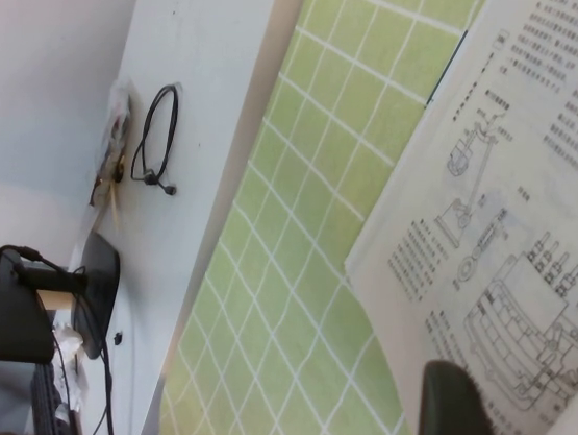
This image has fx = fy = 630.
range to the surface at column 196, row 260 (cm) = 65.3
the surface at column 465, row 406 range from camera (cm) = 9.5
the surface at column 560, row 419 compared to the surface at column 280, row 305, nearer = surface at column 560, row 419
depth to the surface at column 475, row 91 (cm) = 32.5
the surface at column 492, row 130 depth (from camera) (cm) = 30.2
